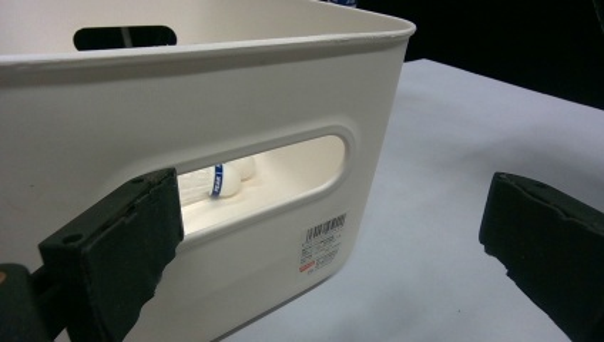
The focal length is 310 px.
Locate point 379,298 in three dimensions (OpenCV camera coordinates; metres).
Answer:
(0.048, 0.077, 0.187)

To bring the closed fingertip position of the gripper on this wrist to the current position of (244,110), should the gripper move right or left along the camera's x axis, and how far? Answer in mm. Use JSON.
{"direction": "left", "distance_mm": 28}

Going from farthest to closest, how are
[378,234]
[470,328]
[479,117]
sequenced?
[479,117] > [378,234] > [470,328]

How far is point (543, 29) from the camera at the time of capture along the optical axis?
3.021ft

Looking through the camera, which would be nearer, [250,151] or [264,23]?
[250,151]

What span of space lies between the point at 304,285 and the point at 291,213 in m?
0.062

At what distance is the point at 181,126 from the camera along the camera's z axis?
0.084 metres

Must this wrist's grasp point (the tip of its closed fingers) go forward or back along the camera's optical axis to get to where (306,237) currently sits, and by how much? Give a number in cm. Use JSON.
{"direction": "forward", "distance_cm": 3.4}

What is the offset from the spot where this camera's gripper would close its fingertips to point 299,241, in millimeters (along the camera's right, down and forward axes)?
(-11, 26, 33)

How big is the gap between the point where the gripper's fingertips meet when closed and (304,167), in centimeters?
13.6

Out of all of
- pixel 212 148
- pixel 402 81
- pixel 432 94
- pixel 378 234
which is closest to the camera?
pixel 212 148

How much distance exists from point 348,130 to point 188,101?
0.064 m

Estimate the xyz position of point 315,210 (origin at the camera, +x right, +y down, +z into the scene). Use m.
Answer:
(0.007, 0.018, 0.139)

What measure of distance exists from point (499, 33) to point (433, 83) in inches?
27.66

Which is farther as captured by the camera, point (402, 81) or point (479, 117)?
point (402, 81)

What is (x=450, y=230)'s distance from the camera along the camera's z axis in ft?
0.793

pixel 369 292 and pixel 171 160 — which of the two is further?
pixel 369 292

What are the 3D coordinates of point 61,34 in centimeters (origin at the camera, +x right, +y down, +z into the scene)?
(-19.5, -11.1, 24.9)

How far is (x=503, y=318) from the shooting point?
0.182 metres

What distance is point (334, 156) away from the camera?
0.681 feet

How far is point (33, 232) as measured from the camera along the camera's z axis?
0.252ft

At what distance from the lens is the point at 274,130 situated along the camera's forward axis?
10.2 centimetres

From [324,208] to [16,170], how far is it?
10.6 cm

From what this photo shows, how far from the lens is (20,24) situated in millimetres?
231

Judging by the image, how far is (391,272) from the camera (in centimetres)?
20.3

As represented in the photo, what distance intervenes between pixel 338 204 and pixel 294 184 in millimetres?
114

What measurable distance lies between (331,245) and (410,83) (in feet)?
1.544
